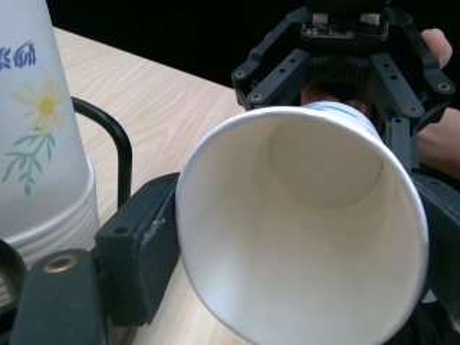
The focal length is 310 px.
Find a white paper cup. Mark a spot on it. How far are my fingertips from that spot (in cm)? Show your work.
Where the fingertips would meet: at (287, 193), depth ≈ 11.4 cm
White paper cup: at (301, 216), depth ≈ 12.0 cm
Ahead = object depth - fingertip depth = 12.0 - 11.4 = 0.6 cm
Right of the fingertips ≈ 0.6 cm
Down from the fingertips ≈ 0.9 cm
Straight-line distance = √(ahead² + right² + down²) = √(0.6² + 0.6² + 0.9²) = 1.2 cm
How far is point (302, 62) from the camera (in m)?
0.172
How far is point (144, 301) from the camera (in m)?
0.067
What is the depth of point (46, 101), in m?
0.096
